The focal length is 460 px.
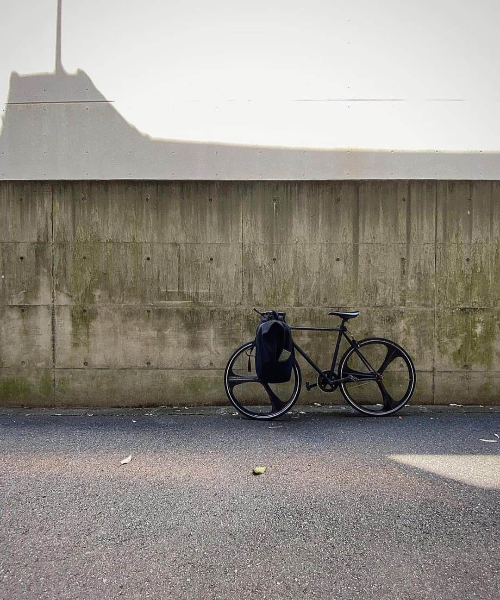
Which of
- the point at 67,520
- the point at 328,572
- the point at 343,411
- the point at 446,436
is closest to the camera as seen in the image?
the point at 328,572

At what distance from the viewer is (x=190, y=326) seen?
532 cm

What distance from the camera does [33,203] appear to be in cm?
538

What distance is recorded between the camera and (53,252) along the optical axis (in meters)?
5.39

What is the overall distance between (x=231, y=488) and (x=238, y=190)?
133 inches

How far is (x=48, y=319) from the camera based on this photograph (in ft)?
17.7

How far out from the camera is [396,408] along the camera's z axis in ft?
16.3

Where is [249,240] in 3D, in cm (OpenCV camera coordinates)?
(-1, -70, 531)

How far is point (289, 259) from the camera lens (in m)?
5.30

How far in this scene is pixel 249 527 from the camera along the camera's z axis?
104 inches

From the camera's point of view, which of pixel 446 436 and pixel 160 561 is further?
pixel 446 436

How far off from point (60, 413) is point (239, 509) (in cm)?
309

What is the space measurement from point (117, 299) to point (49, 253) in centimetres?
98

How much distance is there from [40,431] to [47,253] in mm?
2084

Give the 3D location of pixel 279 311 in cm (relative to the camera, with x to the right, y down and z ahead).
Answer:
(34, 14, 527)

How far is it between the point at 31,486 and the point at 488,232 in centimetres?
518

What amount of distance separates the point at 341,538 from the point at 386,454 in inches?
54.6

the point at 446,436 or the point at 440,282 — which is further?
the point at 440,282

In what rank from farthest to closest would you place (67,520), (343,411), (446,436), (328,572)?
(343,411), (446,436), (67,520), (328,572)

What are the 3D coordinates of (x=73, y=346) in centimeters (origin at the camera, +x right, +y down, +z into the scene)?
(-208, 55, 537)

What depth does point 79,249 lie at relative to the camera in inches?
212

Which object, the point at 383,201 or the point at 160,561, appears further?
the point at 383,201

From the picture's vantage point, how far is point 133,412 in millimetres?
5125
